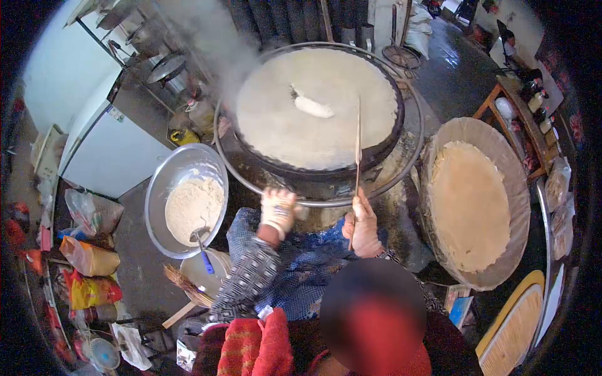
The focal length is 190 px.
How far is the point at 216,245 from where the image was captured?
87.1 centimetres

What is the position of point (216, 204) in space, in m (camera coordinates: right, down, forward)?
(-0.371, 0.085, 0.849)

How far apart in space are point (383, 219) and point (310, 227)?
0.404 m

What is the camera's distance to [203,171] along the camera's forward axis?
3.094 ft

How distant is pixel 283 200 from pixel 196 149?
56.9 centimetres

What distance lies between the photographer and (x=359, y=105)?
56.6cm

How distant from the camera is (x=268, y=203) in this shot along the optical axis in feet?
1.712

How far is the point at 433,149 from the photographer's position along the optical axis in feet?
1.909

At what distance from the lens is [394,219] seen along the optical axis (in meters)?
0.917

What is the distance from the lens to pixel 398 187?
992 millimetres

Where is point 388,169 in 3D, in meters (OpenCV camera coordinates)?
(0.519, -0.095, 0.981)

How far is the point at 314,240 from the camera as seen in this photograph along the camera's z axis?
0.793 meters

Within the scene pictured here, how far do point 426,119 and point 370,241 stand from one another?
3.757ft

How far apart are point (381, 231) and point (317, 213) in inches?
14.18

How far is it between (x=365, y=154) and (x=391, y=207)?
57.3 centimetres

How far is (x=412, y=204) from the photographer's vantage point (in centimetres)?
95.4

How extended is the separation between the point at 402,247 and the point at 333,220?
0.416 m

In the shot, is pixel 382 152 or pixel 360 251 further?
pixel 382 152

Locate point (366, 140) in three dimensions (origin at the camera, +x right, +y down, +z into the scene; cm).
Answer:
(20.9, -13.6, 53.0)
